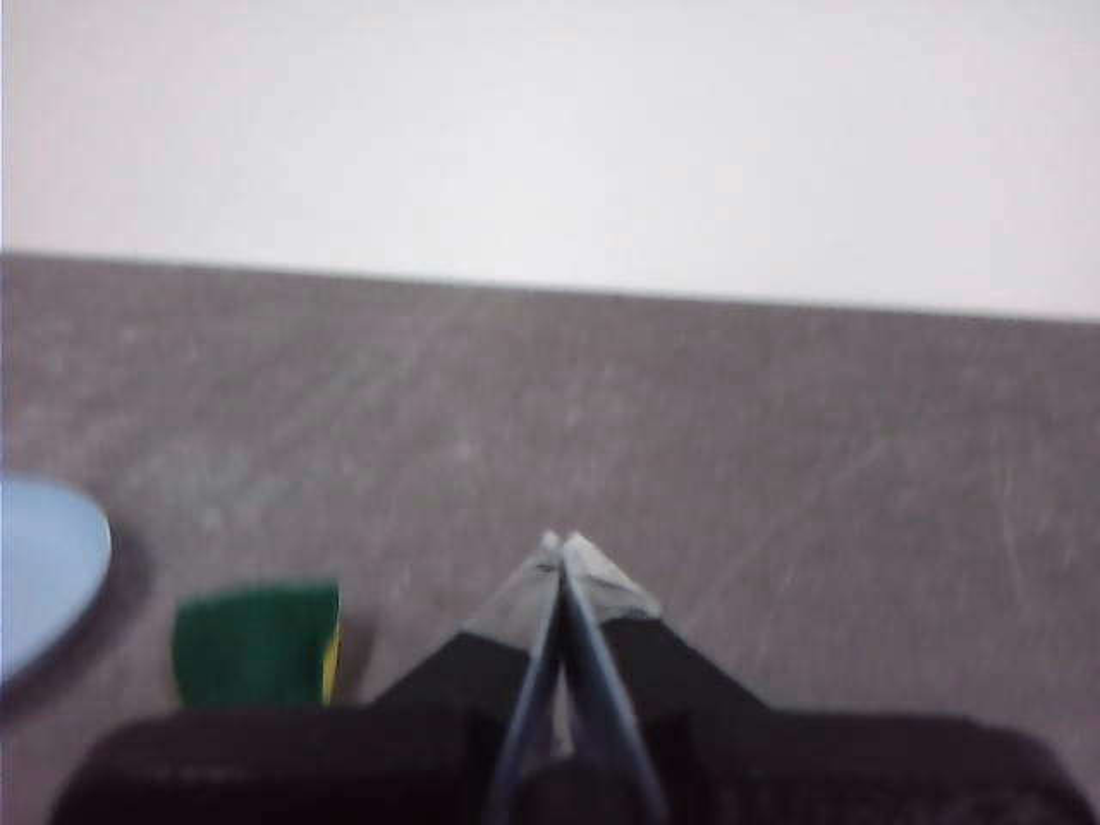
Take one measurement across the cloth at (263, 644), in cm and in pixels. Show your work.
True size ≈ 6.7 cm
Endpoints: (172, 644), (339, 644)
Size in the image = 339 - 172 = 167 px
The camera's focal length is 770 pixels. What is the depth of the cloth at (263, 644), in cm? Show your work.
Distance from the camera = focal length × true size / size in the image = 770 × 6.7 / 167 = 30.9 cm
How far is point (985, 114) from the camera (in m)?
0.676
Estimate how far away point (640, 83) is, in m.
0.713
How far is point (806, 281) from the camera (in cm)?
77.1
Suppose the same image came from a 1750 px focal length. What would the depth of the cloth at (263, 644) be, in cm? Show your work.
Distance from the camera = focal length × true size / size in the image = 1750 × 6.7 / 167 = 70.2 cm
